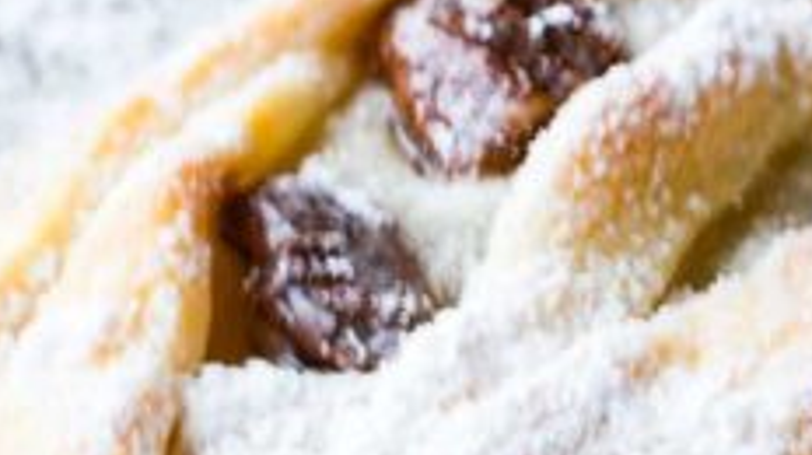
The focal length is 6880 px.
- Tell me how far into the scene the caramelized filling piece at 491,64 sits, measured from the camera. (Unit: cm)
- approximately 47 cm
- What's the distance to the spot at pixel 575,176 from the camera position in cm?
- approximately 46 cm
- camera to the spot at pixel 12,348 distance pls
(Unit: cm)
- approximately 47 cm
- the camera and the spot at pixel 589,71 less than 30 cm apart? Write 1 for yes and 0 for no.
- 0
